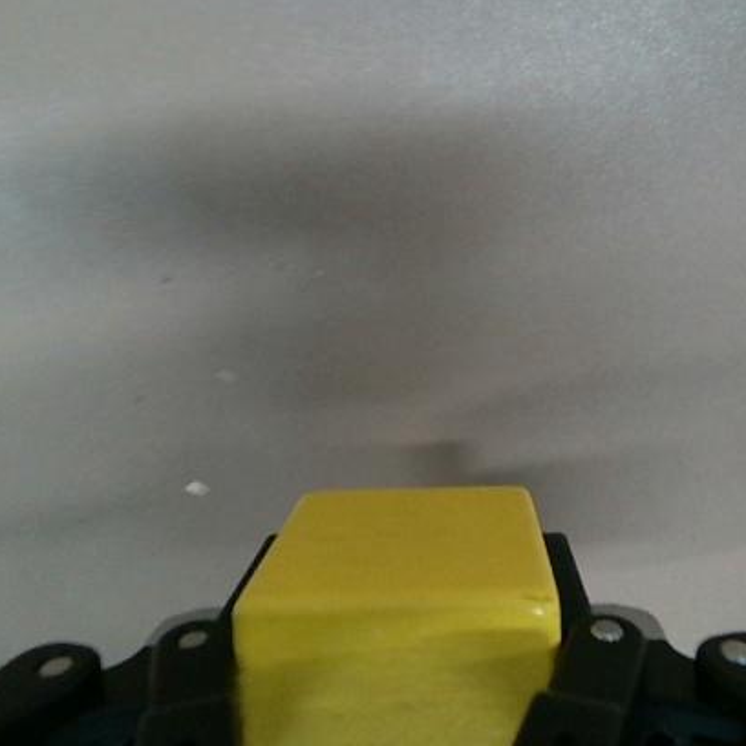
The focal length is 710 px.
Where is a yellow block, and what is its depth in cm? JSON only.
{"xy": [395, 618], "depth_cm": 10.4}
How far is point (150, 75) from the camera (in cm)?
16.6
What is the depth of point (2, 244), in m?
0.176
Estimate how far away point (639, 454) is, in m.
0.192
